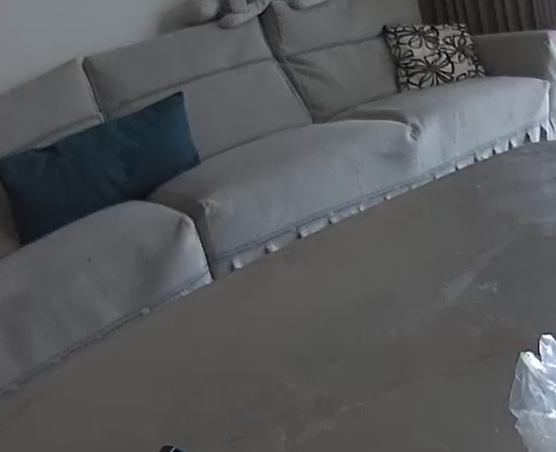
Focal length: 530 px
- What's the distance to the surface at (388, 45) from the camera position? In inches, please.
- 87.0in.
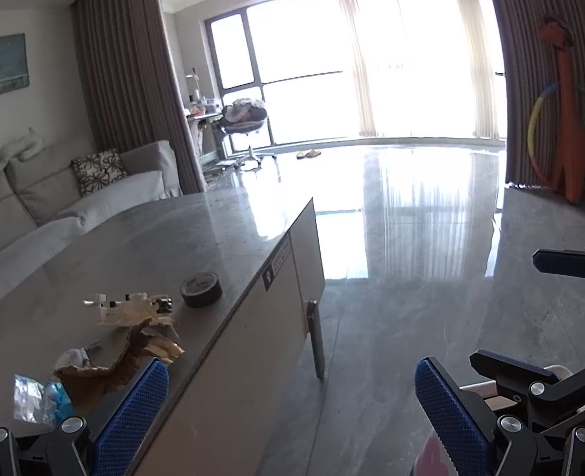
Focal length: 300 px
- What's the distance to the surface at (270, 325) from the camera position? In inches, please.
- 16.1in.
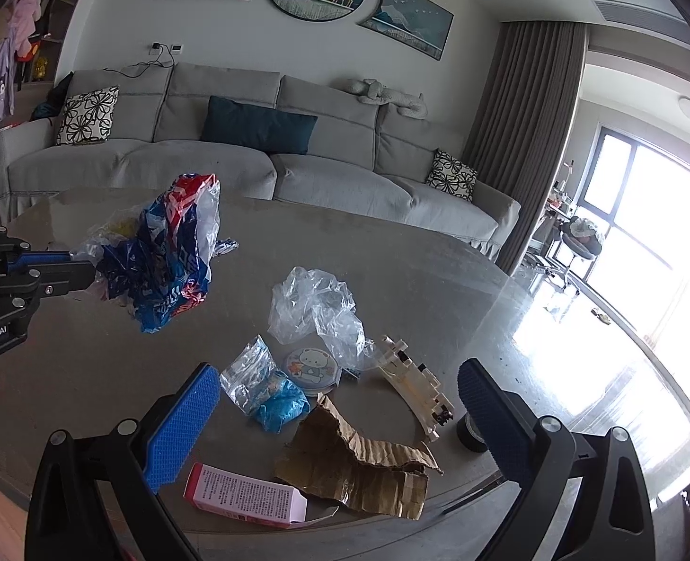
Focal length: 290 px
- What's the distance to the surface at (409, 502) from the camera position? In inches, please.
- 6.7in.
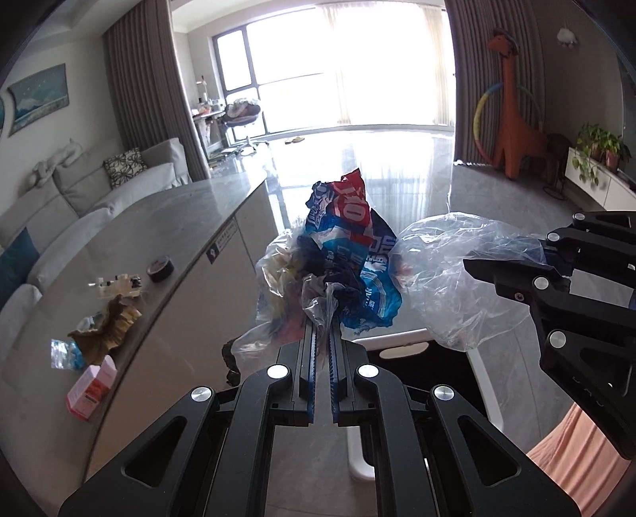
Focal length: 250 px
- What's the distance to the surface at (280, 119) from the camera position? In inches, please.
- 133.4in.
